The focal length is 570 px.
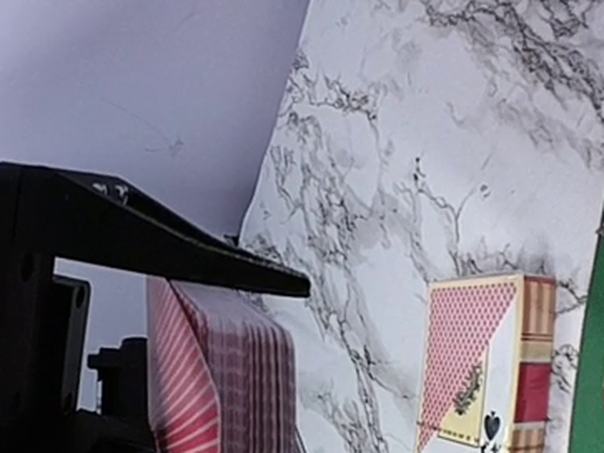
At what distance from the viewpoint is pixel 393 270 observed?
34.0 cm

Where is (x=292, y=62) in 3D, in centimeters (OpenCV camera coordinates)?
(-0.8, -17.1, 58.5)

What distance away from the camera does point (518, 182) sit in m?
0.254

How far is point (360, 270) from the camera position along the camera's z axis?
37.6 centimetres

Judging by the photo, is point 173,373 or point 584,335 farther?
point 584,335

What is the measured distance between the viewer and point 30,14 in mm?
473

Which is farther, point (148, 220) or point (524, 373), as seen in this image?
point (524, 373)

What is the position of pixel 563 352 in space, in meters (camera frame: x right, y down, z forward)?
(0.108, 0.049, 0.215)

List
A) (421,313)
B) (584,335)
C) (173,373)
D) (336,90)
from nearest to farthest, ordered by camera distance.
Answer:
1. (173,373)
2. (584,335)
3. (421,313)
4. (336,90)

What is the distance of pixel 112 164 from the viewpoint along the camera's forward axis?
578 millimetres

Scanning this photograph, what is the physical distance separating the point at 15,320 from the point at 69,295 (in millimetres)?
38

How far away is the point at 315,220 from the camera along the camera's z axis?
0.451 meters

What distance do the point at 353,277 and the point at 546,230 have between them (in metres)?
0.169

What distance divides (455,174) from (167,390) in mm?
205

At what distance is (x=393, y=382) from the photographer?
1.055ft

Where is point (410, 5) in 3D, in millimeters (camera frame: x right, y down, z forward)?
(74, -142, 353)

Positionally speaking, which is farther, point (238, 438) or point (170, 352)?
point (170, 352)

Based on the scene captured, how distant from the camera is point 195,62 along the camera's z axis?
1.820 ft

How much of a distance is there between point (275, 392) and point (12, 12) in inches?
19.80

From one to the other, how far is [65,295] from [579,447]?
0.644ft

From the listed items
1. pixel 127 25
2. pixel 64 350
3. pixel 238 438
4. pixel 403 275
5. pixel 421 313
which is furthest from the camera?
pixel 127 25

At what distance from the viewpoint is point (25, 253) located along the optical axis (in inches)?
5.25

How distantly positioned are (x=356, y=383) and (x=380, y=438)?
0.045 metres
